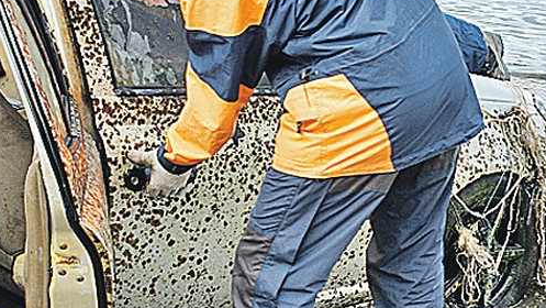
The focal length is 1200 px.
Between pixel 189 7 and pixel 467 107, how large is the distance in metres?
0.91

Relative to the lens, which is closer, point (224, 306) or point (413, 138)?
point (413, 138)

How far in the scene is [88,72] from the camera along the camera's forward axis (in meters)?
3.58

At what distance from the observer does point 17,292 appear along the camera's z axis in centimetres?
410

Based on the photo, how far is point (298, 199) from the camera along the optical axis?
131 inches

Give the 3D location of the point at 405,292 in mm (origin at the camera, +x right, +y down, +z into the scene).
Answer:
(422, 438, 3799)

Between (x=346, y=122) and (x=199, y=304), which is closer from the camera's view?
(x=346, y=122)

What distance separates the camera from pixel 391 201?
367 centimetres

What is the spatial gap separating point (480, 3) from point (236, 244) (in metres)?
9.26

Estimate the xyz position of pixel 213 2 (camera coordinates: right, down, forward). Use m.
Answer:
(-0.15, -0.39, 3.10)

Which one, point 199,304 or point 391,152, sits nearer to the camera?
point 391,152

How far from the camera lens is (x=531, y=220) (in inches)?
194

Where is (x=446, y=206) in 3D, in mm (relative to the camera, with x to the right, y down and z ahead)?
(548, 165, 3767)

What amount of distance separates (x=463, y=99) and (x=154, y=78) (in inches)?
37.4

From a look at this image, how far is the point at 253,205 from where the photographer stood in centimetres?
390

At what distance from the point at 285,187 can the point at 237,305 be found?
0.40 meters

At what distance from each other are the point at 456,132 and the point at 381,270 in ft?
1.87

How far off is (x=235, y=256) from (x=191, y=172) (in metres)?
0.29

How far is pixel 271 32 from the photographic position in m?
3.18

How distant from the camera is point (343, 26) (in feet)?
10.5

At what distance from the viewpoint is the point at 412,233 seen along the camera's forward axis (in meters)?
3.72
